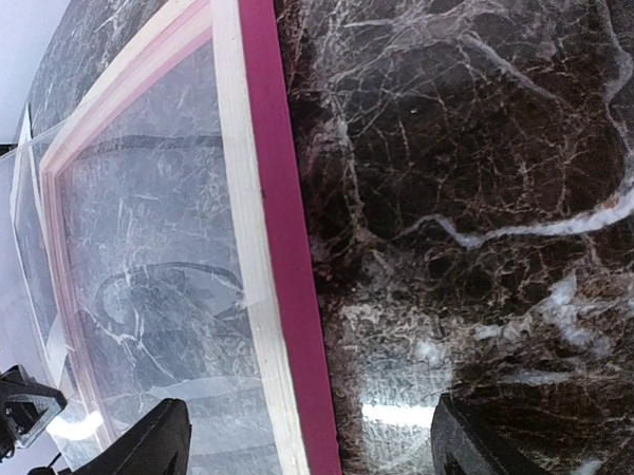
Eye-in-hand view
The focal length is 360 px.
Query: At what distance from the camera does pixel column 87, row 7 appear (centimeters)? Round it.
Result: 25 cm
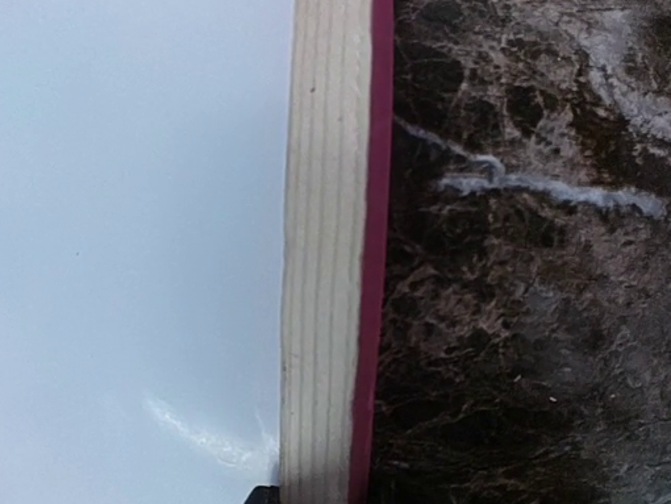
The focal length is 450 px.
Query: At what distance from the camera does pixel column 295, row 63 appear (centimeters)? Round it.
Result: 7 cm
